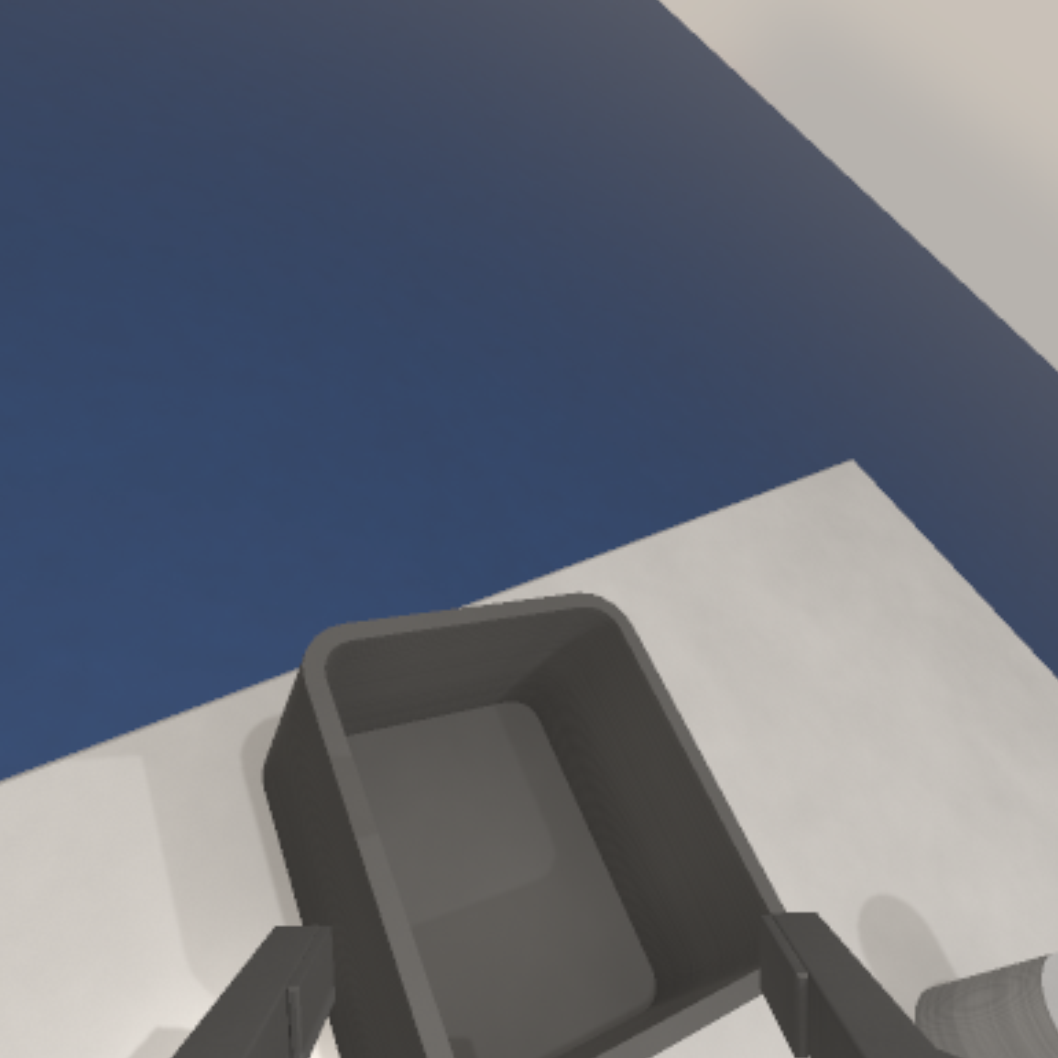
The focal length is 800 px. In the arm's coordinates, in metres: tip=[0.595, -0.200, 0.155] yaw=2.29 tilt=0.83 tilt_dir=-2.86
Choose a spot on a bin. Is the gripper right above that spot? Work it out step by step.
Bin: pixel (507, 861)
Going straight down, the gripper lands at: (438, 1019)
Offset right in the image ≈ 0.045 m
Offset up in the image ≈ 0.065 m
Image right, in the arm's axes = (cos(yaw), sin(yaw)) = (cos(2.29), sin(2.29)) = (-0.659, 0.752)
Image up, in the arm's axes = (-sin(yaw), cos(yaw)) = (-0.752, -0.659)
Move = offset right * image right + offset up * image up = 0.045 * (-0.659, 0.752) + 0.065 * (-0.752, -0.659) = (-0.079, -0.009) m
Goal = tip + move = (0.595, -0.200) + (-0.079, -0.009) = (0.516, -0.209) m
Length of the move = sqrt((-0.079)^2 + (-0.009)^2) = 0.080 m
Lined up (within 0.02 m)? 0.080 >= 0.02, so no
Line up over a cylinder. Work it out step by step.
Cylinder: pixel (1031, 1018)
Going straight down, the gripper lands at: (438, 1019)
Offset right in the image ≈ 0.224 m
Offset up in the image ≈ 0.016 m
Image right, in the arm's axes = (cos(yaw), sin(yaw)) = (cos(2.29), sin(2.29)) = (-0.659, 0.752)
Image up, in the arm's axes = (-sin(yaw), cos(yaw)) = (-0.752, -0.659)
Move = offset right * image right + offset up * image up = 0.224 * (-0.659, 0.752) + 0.016 * (-0.752, -0.659) = (-0.160, 0.158) m
Goal = tip + move = (0.595, -0.200) + (-0.160, 0.158) = (0.435, -0.042) m
Length of the move = sqrt((-0.160)^2 + 0.158^2) = 0.225 m
Already lined up (within 0.02 m)? 0.225 >= 0.02, so no
